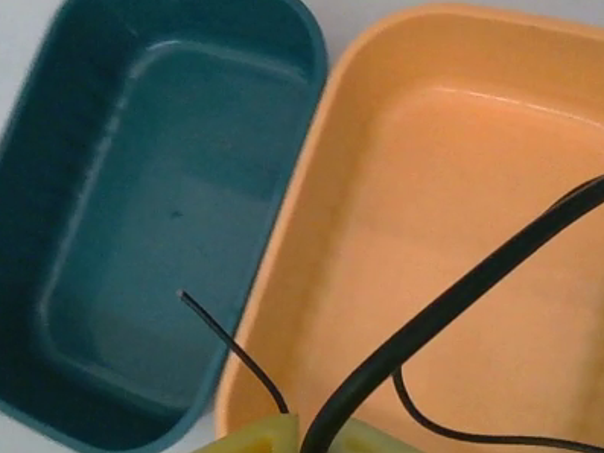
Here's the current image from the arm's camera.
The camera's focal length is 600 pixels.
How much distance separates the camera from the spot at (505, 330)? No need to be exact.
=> 29 centimetres.
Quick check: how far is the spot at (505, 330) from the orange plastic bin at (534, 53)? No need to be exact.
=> 13 centimetres.
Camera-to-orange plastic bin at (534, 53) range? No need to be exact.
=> 27 centimetres.
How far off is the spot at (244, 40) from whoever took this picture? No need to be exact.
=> 35 centimetres.
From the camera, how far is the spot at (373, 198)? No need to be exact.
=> 32 centimetres.
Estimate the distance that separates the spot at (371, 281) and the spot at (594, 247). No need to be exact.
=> 11 centimetres.
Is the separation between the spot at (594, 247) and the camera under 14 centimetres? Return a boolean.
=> False
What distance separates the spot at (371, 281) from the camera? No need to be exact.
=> 32 centimetres.
